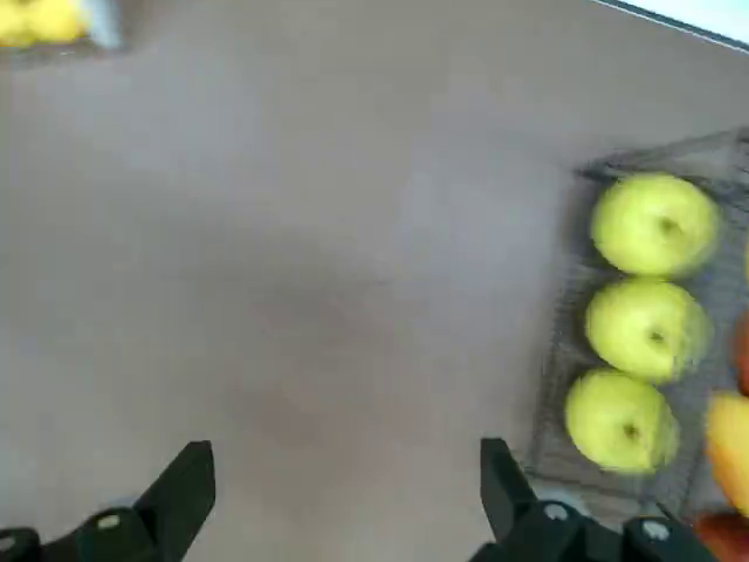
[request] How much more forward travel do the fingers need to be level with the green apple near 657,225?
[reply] around 32 cm
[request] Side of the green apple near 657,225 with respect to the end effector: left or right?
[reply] right
